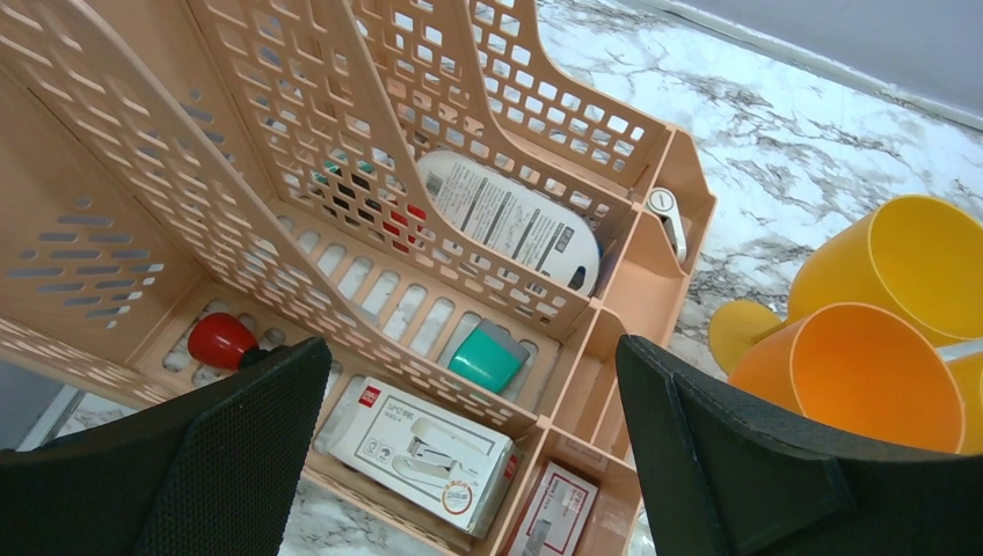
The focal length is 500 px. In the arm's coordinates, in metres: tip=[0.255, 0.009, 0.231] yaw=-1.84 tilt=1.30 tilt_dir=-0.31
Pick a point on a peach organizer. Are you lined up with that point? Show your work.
Peach organizer: pixel (135, 170)
Going straight down, the gripper lands at: (444, 427)
Offset right in the image ≈ -0.146 m
Offset up in the image ≈ 0.094 m
Image right, in the arm's axes = (cos(yaw), sin(yaw)) = (cos(-1.84), sin(-1.84)) = (-0.266, -0.964)
Image up, in the arm's axes = (-sin(yaw), cos(yaw)) = (0.964, -0.266)
Move = offset right × image right + offset up × image up = -0.146 × (-0.266, -0.964) + 0.094 × (0.964, -0.266) = (0.129, 0.116) m
New position = tip + move = (0.255, 0.009) + (0.129, 0.116) = (0.384, 0.125) m
Distance to move = √(0.129² + 0.116²) = 0.173 m
Lined up (within 0.02 m)? 0.173 ≥ 0.02, so no
